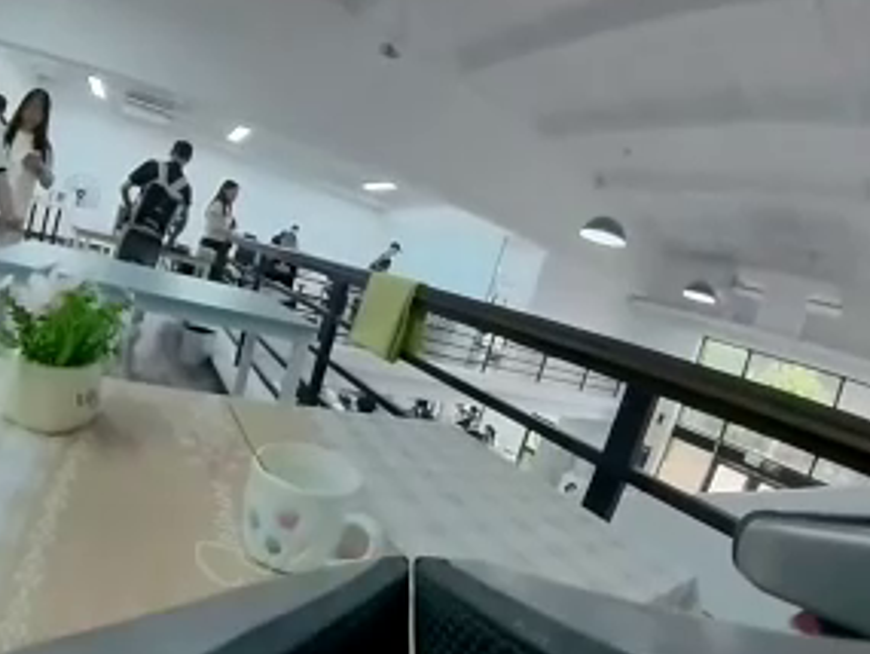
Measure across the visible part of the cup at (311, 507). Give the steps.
Physical size ≈ 6.7 cm
Edges: (245, 507), (355, 507)
Size in pixels = 355 - 245 = 110 px
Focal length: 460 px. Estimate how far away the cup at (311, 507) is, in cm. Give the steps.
Distance = focal length × physical size / size in pixels = 460 × 6.7 / 110 = 28.0 cm
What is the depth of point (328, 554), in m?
0.268
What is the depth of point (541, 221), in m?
3.773
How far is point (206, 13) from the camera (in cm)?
246.9
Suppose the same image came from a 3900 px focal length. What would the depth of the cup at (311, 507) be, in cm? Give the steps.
Distance = focal length × physical size / size in pixels = 3900 × 6.7 / 110 = 237.5 cm
